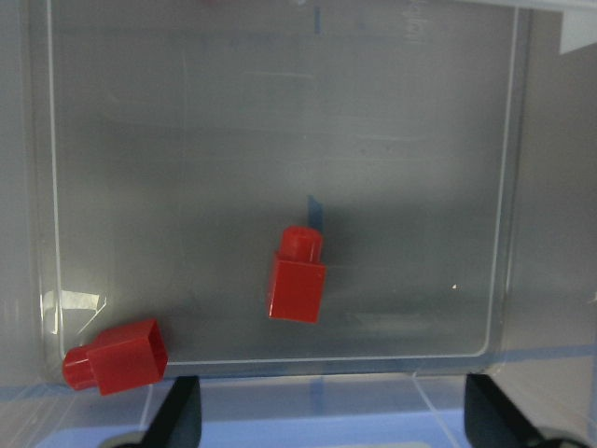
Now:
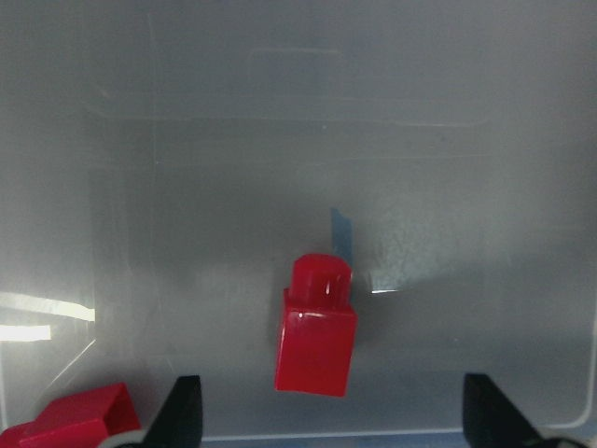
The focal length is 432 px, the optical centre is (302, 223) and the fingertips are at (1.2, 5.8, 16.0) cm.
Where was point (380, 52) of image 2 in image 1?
[344, 83]
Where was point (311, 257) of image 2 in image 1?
[295, 227]
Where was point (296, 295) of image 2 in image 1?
[284, 253]
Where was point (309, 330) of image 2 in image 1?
[293, 275]
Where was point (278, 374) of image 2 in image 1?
[272, 305]
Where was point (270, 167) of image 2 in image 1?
[265, 165]
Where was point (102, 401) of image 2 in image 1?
[143, 328]
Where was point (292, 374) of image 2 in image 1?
[281, 305]
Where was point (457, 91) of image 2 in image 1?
[398, 115]
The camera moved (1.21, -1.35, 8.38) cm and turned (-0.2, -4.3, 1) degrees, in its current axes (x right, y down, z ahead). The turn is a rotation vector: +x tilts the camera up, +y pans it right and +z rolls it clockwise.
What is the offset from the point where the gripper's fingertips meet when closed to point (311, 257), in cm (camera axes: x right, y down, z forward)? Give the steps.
In image 1: (295, 227)
Lens distortion: small
With the camera's turn undone = (295, 227) rotated by (0.2, 4.3, -1) degrees = (328, 225)
Shift in y = 225 - 257 = -32 px
Pixels from centre = 225 - 223 = 2 px
Depth = (focal length · move down - pixels from centre · move ahead) / shift = (432 · (-1.35) - 2 · 8.38) / (-32) = (-583.2 - 16.76) / (-32) = -599.96 / (-32) = 18.7 cm
Right of the camera = (x - centre x) · depth / focal length = (311 - 302) · 18.7 / 432 = 0.4 cm
Down from the camera = (y - centre y) · depth / focal length = (257 - 223) · 18.7 / 432 = 1.5 cm
Offset = (right, down, depth) - fingertips = (0.4, 1.5, 18.7) - (1.2, 5.8, 16.0) = (-0.8, -4.3, 2.7) cm
Would the fingertips close on that exact spot? no
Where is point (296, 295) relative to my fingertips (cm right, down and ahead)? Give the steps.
In image 1: (284, 253)
Lens distortion: small
With the camera's turn undone = (284, 253) rotated by (0.2, 4.3, -1) degrees = (317, 252)
Shift in y = 252 - 295 = -43 px
Pixels from centre = 252 - 223 = 29 px
Depth = (focal length · move down - pixels from centre · move ahead) / shift = (432 · (-1.35) - 29 · 8.38) / (-43) = (-583.2 - 243.02) / (-43) = -826.22 / (-43) = 19.2 cm
Right of the camera = (x - centre x) · depth / focal length = (296 - 302) · 19.2 / 432 = -0.3 cm
Down from the camera = (y - centre y) · depth / focal length = (295 - 223) · 19.2 / 432 = 3.2 cm
Offset = (right, down, depth) - fingertips = (-0.3, 3.2, 19.2) - (1.2, 5.8, 16.0) = (-1.5, -2.6, 3.2) cm
Would the fingertips close on that exact spot? no
